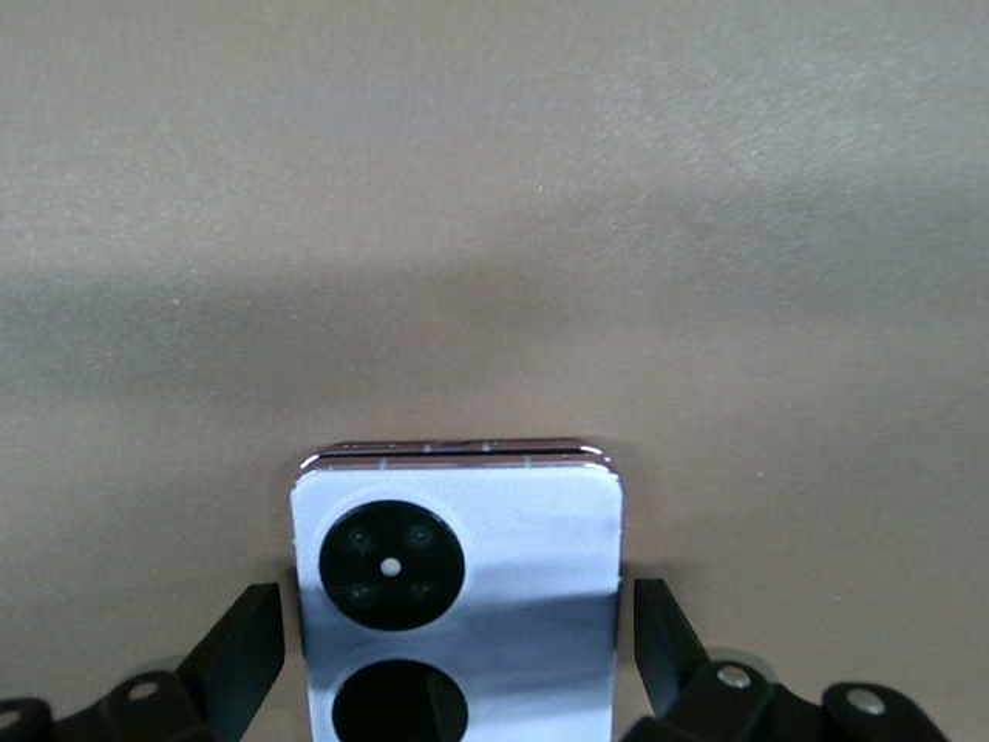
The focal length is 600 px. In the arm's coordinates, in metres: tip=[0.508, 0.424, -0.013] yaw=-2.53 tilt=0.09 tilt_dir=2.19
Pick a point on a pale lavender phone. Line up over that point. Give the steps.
Pale lavender phone: at (459, 571)
Going straight down, the gripper lands at: (459, 591)
Error right in the image ≈ 0.002 m
Error up in the image ≈ 0.022 m
Image right, in the arm's axes = (cos(yaw), sin(yaw)) = (cos(-2.53), sin(-2.53)) = (-0.819, -0.574)
Image up, in the arm's axes = (-sin(yaw), cos(yaw)) = (0.574, -0.819)
Move = error right × image right + error up × image up = 0.002 × (-0.819, -0.574) + 0.022 × (0.574, -0.819) = (0.011, -0.019) m
Goal = tip + move = (0.508, 0.424) + (0.011, -0.019) = (0.519, 0.405) m
Length of the move = √(0.011² + (-0.019)²) = 0.022 m
Lined up already (within 0.02 m)? 0.022 ≥ 0.02, so no
